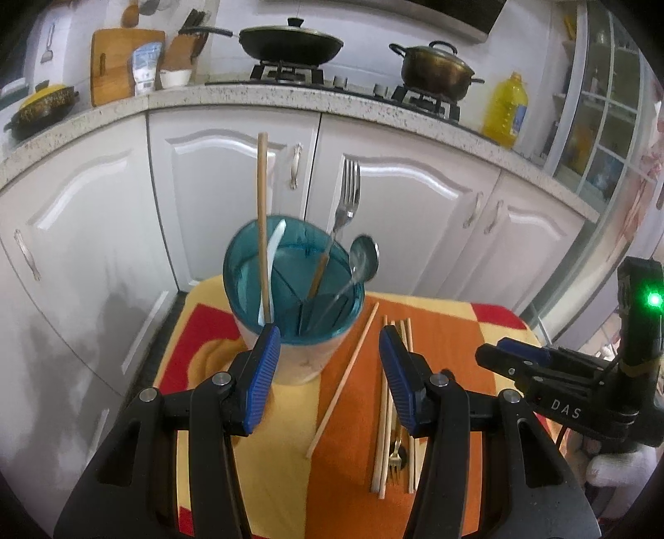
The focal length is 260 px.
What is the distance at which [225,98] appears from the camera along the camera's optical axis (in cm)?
41.2

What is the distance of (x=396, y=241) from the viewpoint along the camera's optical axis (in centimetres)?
65.4

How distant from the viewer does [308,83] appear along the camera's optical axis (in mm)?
627

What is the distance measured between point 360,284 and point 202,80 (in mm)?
1135

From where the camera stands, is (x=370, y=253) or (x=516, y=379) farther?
(x=370, y=253)

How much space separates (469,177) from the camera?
1.680 ft

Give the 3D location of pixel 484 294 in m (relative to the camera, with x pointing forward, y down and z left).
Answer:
(0.762, 0.081, -0.538)

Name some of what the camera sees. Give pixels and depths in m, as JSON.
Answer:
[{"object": "wooden chopstick", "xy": [261, 207], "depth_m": 0.218}, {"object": "steel fork", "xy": [349, 194], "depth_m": 0.238}, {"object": "white spoon", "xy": [275, 243], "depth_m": 0.237}, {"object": "floral white utensil holder", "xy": [299, 365], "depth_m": 0.211}, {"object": "single chopstick", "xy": [342, 383], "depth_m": 0.271}, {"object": "steel spoon", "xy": [362, 259], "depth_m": 0.218}]

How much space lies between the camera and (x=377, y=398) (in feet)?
0.872

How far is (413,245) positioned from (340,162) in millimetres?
295

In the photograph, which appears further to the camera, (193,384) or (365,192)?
(365,192)

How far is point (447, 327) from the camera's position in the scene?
36.3cm

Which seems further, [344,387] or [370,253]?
[344,387]

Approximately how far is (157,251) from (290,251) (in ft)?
2.152

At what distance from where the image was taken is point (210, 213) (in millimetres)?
636

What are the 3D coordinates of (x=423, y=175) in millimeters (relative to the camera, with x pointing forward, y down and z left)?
(528, -221, -217)

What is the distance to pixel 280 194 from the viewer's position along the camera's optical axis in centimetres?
58.7

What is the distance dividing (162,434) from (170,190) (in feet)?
2.349
